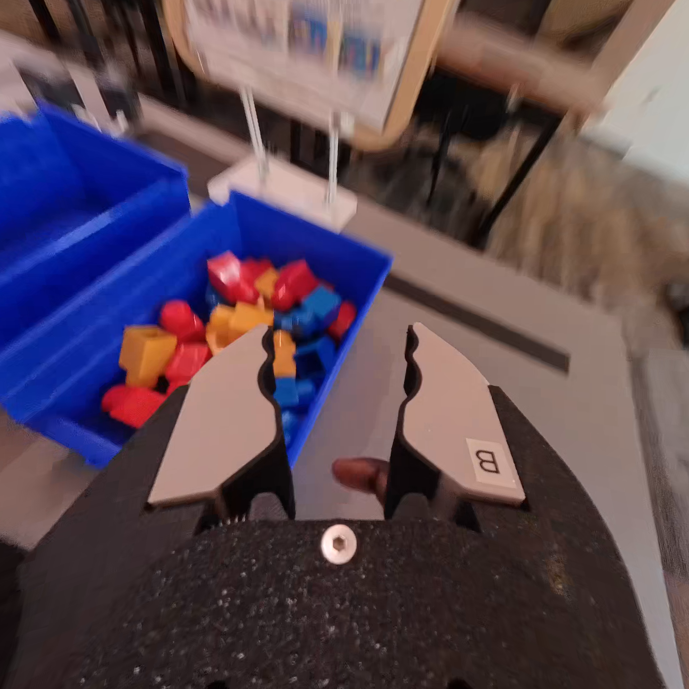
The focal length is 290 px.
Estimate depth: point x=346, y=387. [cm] 34.5 cm.
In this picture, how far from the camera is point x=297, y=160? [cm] 155.9 cm.
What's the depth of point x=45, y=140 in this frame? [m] 0.367 m.
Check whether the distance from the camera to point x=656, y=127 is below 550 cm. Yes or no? Yes.
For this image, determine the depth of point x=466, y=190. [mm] 2135 mm.
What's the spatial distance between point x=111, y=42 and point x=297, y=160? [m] 2.244 m.
